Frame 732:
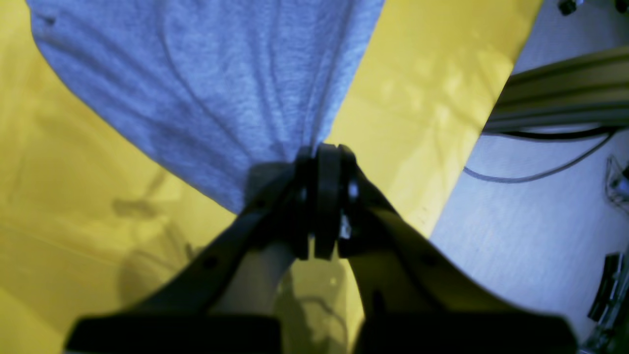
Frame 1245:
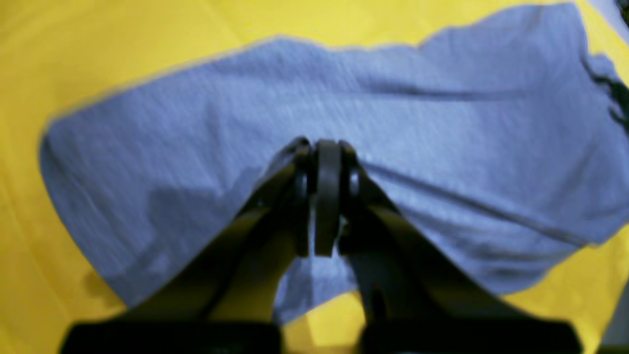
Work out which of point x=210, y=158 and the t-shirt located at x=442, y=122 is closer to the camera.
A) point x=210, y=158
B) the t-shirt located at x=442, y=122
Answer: A)
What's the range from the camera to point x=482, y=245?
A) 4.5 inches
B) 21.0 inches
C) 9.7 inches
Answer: C)
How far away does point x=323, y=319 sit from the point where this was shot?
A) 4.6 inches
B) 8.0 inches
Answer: B)
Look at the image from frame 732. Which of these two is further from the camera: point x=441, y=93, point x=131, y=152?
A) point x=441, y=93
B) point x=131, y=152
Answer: A)
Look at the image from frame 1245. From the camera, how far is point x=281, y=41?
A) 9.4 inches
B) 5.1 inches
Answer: A)
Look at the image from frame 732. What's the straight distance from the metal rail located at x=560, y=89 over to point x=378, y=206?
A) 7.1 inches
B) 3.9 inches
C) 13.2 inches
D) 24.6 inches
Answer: C)
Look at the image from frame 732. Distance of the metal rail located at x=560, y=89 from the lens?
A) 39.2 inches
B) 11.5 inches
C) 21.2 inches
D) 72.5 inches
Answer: B)
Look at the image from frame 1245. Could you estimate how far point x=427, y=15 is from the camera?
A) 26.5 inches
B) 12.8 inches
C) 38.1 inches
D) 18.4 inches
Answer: B)
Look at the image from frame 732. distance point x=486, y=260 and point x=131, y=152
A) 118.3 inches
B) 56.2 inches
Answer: B)
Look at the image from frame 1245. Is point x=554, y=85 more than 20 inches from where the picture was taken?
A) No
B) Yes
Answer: A)
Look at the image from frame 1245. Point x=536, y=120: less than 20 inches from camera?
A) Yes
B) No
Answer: A)
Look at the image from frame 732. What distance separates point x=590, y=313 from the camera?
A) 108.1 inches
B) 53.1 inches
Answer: B)
